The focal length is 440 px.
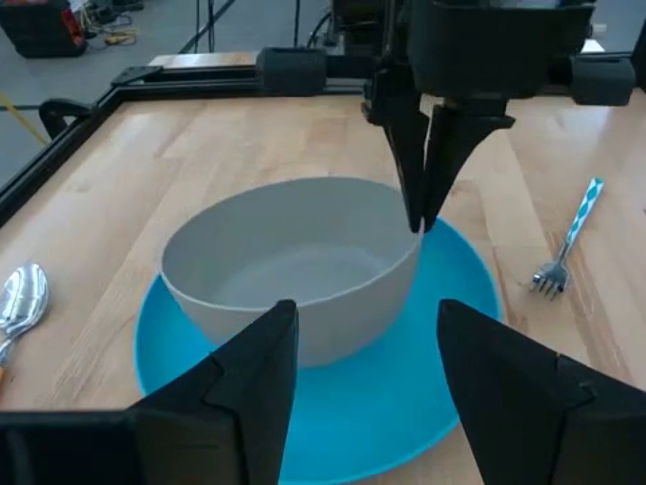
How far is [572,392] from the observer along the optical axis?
6.1 centimetres

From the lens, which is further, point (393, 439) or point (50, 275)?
point (50, 275)

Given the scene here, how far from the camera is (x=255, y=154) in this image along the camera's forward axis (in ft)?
1.703

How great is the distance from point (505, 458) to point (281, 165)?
0.447 metres

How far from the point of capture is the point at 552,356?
73mm

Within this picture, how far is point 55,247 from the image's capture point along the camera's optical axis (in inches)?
16.83

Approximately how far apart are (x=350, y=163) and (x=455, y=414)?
12.18 inches

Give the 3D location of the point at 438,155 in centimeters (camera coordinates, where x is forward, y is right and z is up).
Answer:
(24.1, 6.4, 4.8)

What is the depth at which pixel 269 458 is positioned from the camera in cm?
7.7

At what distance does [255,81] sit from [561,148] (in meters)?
0.419

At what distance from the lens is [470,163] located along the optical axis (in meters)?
0.463

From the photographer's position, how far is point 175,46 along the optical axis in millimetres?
3387

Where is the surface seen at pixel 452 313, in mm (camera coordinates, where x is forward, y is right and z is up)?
(96, 29, -16)

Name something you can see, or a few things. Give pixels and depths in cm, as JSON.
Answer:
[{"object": "grey bowl", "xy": [288, 275], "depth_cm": 33.6}]

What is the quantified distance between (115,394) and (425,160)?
261 millimetres

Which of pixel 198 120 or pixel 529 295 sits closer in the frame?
pixel 529 295

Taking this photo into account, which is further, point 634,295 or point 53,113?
point 53,113

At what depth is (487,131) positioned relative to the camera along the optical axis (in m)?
0.229
